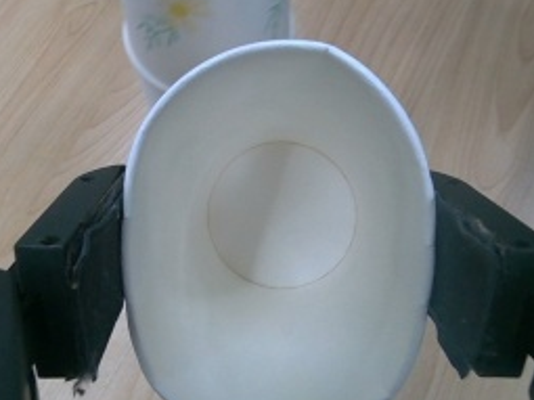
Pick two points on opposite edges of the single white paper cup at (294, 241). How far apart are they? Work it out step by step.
Real span ≈ 6.2 cm
Edge pixels: (124, 241), (432, 241)
Apparent span = 432 - 124 = 308 px
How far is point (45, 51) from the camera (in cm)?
30.5
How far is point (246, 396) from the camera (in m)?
0.093
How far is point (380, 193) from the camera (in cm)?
10.4
